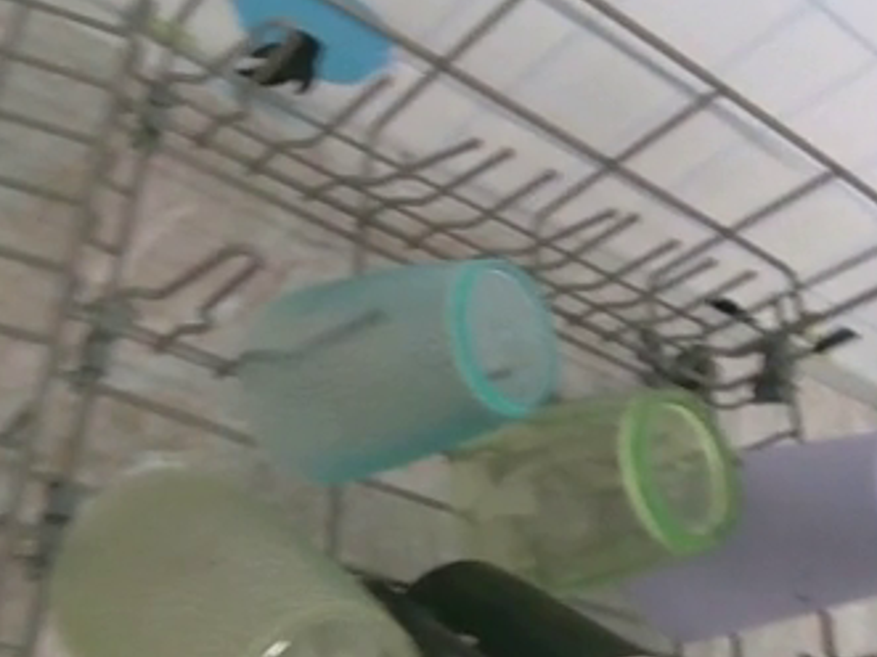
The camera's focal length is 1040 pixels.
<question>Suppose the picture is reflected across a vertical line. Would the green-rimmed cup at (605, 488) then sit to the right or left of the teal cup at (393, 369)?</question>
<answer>left</answer>
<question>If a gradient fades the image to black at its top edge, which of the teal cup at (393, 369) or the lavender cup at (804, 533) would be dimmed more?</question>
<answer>the teal cup</answer>
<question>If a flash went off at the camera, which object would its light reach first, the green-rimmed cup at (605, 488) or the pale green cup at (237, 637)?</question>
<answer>the pale green cup</answer>
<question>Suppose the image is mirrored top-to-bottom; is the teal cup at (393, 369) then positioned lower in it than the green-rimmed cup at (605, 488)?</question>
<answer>yes</answer>
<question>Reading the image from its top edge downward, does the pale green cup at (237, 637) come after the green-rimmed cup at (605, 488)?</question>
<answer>yes</answer>
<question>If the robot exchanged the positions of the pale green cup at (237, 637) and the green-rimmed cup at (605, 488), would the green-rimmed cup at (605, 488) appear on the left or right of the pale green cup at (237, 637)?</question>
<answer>left</answer>
